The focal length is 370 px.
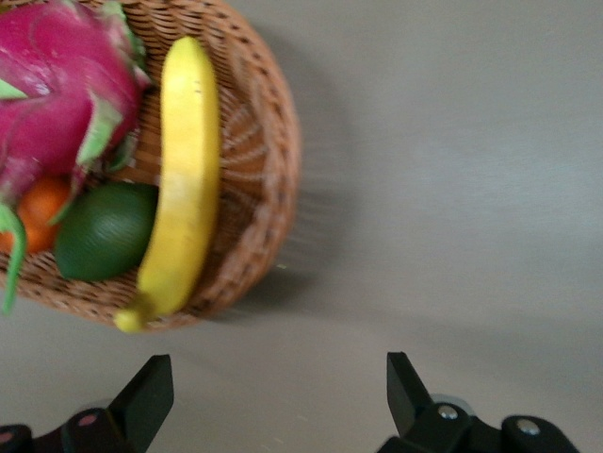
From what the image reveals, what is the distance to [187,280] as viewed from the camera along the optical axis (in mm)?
249

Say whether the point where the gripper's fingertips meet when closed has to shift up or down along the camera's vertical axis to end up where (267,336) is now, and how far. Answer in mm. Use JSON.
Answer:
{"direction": "down", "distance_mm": 33}

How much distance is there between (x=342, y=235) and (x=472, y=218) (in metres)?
0.100

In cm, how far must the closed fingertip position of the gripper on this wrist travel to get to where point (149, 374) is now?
5.6

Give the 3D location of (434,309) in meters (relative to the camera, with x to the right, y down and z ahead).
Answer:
(0.103, 0.064, 0.286)

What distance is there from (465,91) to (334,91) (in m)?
0.099

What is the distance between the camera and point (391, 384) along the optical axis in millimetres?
142

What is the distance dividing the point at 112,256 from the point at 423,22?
28.4 cm

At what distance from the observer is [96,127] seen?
22.9 cm

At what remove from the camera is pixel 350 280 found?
0.296 metres

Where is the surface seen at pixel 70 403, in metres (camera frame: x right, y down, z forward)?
(-0.227, 0.170, 0.351)

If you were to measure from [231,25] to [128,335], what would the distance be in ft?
0.908

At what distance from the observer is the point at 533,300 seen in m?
0.273

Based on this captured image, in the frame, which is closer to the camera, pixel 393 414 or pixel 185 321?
pixel 393 414

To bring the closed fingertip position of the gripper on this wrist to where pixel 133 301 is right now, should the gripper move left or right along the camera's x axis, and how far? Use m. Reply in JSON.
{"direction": "left", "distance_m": 0.090}

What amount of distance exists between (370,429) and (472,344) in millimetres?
110

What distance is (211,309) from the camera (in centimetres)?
24.7

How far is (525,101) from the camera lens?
26.3 cm

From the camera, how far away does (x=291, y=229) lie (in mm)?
301

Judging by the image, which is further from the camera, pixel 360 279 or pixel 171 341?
pixel 171 341

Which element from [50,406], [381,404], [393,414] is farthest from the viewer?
[50,406]

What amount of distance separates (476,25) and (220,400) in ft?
1.207

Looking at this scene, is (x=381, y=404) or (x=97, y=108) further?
(x=381, y=404)

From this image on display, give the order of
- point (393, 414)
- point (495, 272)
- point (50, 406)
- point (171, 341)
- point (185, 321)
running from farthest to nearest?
point (50, 406) → point (171, 341) → point (495, 272) → point (185, 321) → point (393, 414)

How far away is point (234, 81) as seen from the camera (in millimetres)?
274

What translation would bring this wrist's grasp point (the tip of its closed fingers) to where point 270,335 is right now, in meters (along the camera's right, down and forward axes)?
(-0.017, 0.032, 0.148)

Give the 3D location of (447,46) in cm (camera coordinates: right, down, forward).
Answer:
(10.7, -13.5, 27.0)
